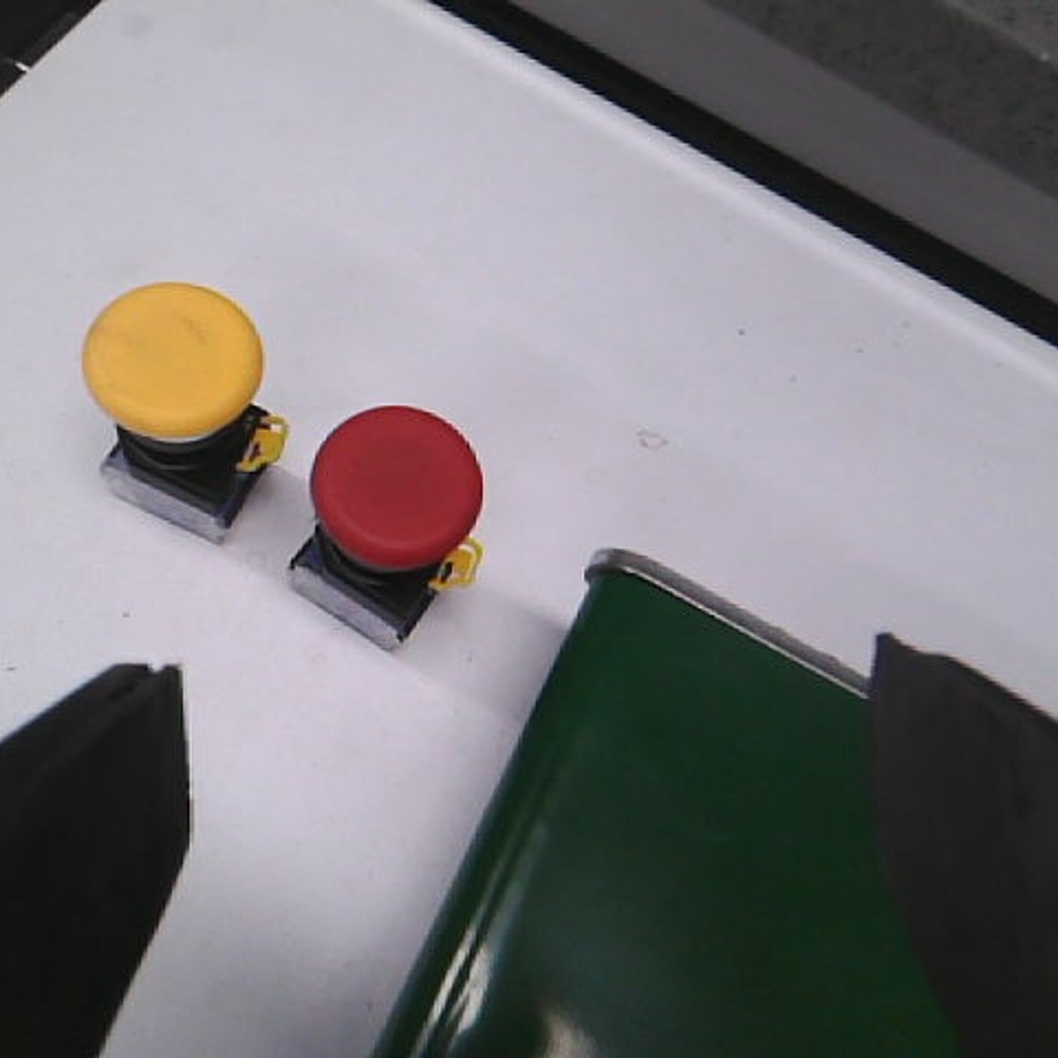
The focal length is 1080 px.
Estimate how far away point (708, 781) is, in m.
0.233
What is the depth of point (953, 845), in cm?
9.8
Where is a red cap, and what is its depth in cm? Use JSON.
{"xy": [395, 479], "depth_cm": 24.3}
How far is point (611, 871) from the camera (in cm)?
22.2
